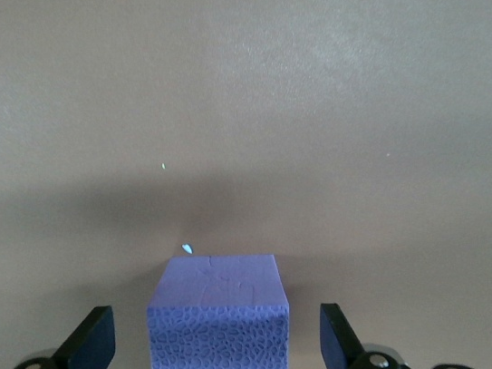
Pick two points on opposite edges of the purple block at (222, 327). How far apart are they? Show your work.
Actual span ≈ 5.7 cm
Edges: (149, 327), (287, 327)
Span in pixels = 287 − 149 = 138 px
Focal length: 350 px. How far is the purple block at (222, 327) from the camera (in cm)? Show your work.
Distance from the camera = focal length × actual span / span in pixels = 350 × 5.7 / 138 = 14.5 cm
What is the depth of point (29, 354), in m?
0.207
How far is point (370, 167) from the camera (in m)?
0.194
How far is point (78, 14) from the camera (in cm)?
17.9
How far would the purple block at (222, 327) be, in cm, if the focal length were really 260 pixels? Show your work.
Distance from the camera = focal length × actual span / span in pixels = 260 × 5.7 / 138 = 10.7 cm
